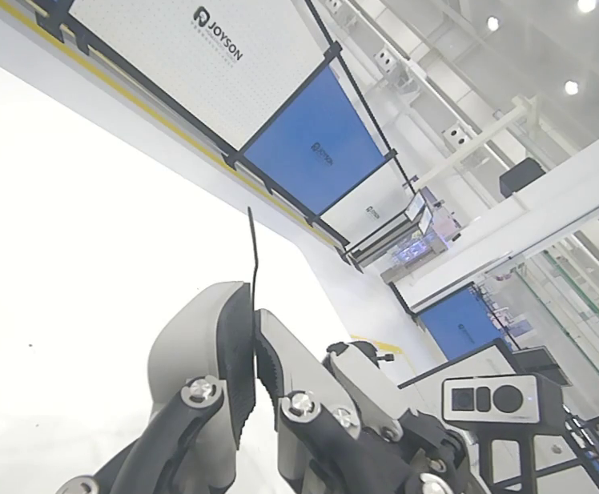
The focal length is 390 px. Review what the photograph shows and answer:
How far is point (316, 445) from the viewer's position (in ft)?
0.25

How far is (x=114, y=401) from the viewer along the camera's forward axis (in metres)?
0.21

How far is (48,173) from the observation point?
1.001 ft

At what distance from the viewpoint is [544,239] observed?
3293mm

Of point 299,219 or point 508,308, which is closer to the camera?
point 299,219

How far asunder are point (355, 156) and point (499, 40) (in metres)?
2.67

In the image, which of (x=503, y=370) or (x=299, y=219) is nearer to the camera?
(x=503, y=370)

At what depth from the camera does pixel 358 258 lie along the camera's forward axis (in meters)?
3.98

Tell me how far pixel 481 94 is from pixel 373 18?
66.60 inches

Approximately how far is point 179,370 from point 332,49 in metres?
2.72

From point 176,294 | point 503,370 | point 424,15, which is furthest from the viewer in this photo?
point 424,15

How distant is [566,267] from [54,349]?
524.7 cm

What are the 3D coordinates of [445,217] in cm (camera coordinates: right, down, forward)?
(149.1, -27.6, 409.2)

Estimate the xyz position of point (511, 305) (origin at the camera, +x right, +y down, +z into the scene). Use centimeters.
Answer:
(230.0, 66.3, 424.6)

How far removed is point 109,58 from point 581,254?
4829 mm

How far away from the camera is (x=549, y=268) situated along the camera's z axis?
4448 millimetres

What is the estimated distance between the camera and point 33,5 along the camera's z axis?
5.793 feet

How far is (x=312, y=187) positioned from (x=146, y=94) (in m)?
1.50

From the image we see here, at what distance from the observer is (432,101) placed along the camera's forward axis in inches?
189.97

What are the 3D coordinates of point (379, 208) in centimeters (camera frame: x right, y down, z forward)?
(76.8, -35.3, 381.9)

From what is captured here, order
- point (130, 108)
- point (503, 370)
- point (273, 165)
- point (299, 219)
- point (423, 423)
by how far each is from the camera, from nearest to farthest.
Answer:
1. point (423, 423)
2. point (503, 370)
3. point (130, 108)
4. point (273, 165)
5. point (299, 219)

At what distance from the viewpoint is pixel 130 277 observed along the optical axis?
1.008 feet

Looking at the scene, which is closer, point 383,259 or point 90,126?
point 90,126
